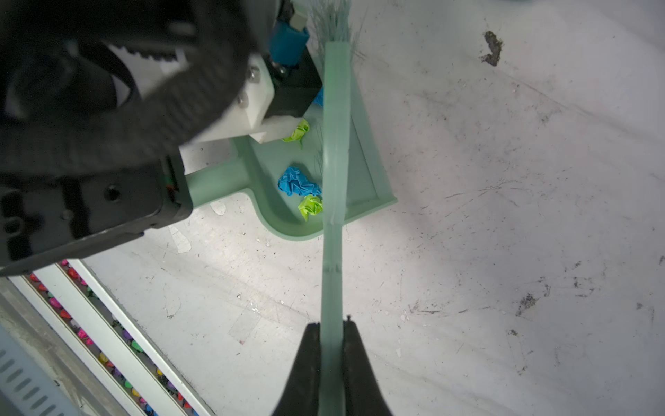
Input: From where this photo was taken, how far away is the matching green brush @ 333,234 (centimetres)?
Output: 8.9 cm
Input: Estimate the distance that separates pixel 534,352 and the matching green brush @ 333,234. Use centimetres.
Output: 32.2 cm
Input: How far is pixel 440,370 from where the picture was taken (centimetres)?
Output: 25.3 cm
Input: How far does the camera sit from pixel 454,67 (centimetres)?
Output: 23.3 cm
